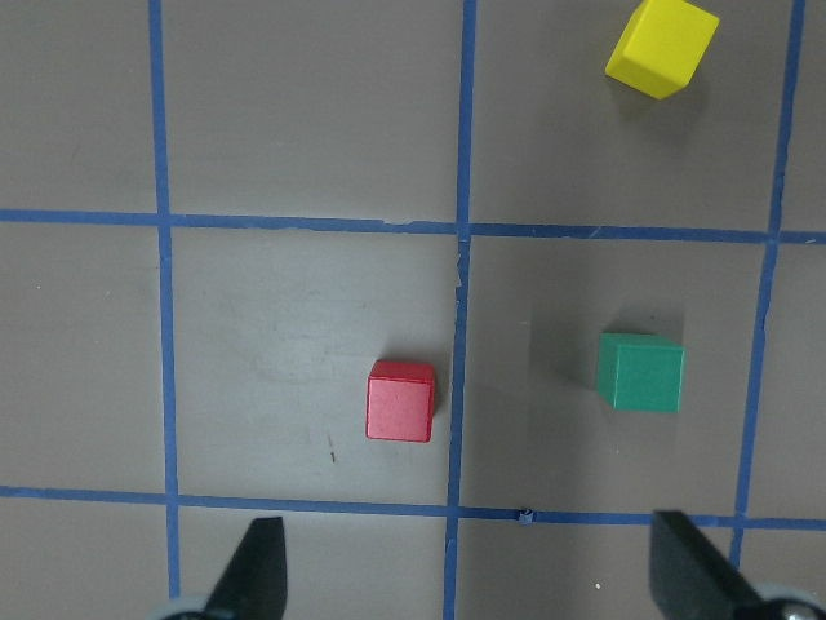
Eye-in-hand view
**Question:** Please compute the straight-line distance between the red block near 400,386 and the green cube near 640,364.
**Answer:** ~17.5cm

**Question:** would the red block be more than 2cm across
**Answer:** yes

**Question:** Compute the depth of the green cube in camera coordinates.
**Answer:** ~43.3cm

